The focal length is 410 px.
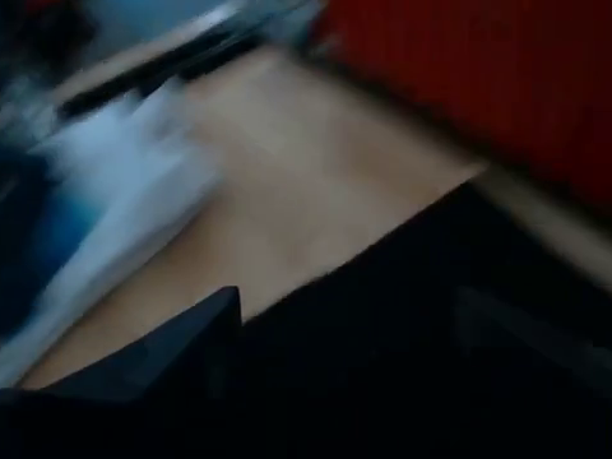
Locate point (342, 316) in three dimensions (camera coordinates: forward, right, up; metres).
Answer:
(0.271, 0.024, -0.057)

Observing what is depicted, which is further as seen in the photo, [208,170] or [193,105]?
[193,105]

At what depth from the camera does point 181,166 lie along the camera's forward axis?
1.035 feet

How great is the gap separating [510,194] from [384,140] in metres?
0.120

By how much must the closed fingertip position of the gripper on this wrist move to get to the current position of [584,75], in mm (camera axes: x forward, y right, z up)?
(111, 138, 102)

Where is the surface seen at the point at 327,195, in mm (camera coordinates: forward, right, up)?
(348, 18, 28)

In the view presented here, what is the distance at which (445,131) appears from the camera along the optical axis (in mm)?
369

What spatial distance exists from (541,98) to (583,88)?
28 mm

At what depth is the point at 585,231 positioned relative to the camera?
0.910 feet

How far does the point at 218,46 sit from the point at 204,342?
0.534 meters

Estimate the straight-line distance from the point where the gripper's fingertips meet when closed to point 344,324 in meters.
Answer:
0.164

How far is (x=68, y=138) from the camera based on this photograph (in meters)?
0.370

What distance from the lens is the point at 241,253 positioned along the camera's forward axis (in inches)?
12.83

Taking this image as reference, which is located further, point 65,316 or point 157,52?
point 157,52

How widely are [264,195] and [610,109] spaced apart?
249 mm

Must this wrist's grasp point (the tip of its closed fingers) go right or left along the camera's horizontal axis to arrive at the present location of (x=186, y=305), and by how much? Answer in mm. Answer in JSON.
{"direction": "left", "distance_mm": 99}

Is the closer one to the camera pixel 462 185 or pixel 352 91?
pixel 462 185

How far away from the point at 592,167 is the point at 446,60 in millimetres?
121

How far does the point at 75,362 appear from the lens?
0.955 ft

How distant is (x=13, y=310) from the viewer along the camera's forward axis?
0.271m

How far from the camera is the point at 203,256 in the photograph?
33.1 cm

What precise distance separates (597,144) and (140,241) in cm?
30.6

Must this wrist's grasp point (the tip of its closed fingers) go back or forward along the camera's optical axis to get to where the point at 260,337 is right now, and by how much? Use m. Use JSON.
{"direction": "forward", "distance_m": 0.165}

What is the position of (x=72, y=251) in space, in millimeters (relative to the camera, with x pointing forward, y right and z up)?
(305, -173, -17)

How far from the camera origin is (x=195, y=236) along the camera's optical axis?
1.139 feet
